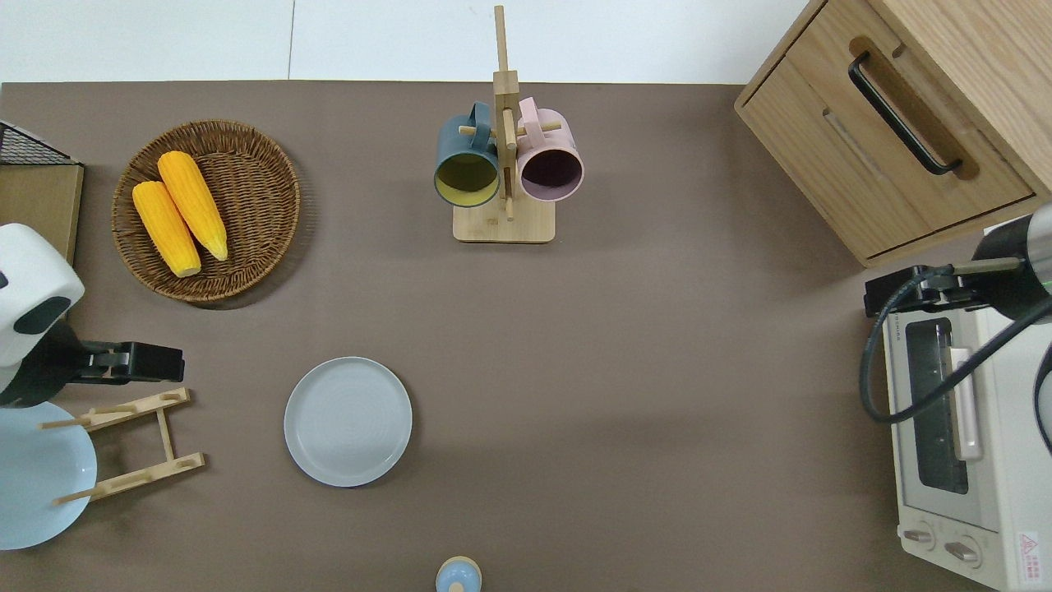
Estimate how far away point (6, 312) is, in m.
0.352
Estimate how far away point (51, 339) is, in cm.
40.7
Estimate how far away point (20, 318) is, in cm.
35.4
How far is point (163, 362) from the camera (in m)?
0.492
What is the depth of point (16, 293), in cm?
35.6
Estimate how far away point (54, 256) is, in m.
0.375
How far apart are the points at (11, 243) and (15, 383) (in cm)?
9.5
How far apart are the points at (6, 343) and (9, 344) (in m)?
0.002
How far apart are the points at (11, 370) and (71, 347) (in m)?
0.058
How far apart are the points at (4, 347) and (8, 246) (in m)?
0.066
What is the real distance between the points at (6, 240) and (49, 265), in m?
0.032
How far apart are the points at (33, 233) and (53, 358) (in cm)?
9.2
